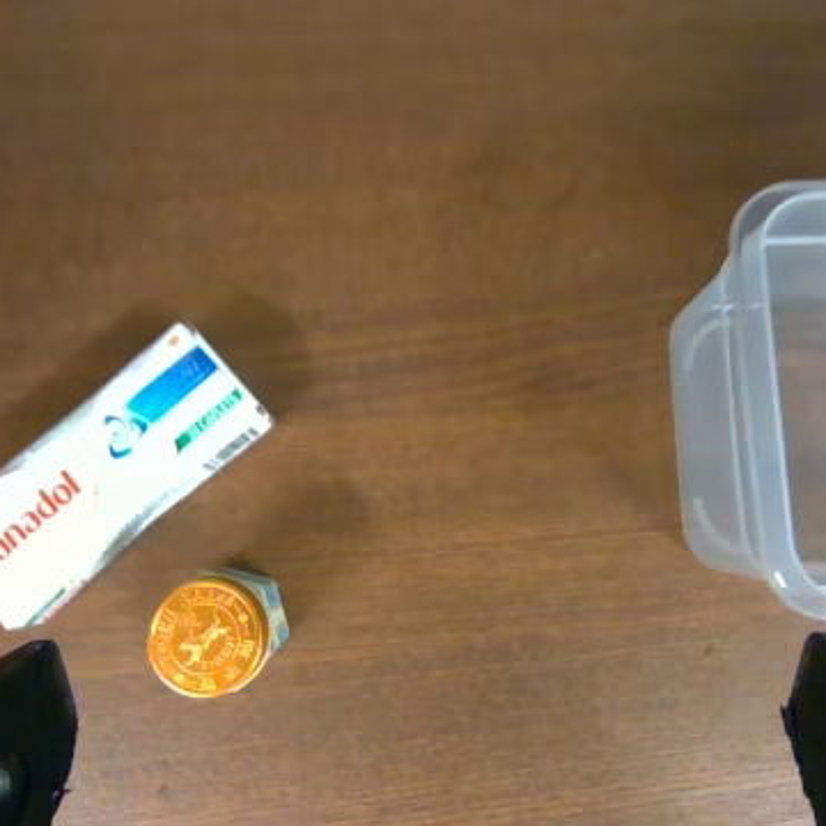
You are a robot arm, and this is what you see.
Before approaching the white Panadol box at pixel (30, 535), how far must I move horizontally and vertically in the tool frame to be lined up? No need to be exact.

Left 0.15 m, down 0.09 m.

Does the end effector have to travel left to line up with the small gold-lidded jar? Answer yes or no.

Yes.

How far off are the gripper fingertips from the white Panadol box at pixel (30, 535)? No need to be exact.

0.23 m.

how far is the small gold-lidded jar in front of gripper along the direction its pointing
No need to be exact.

0.12 m.

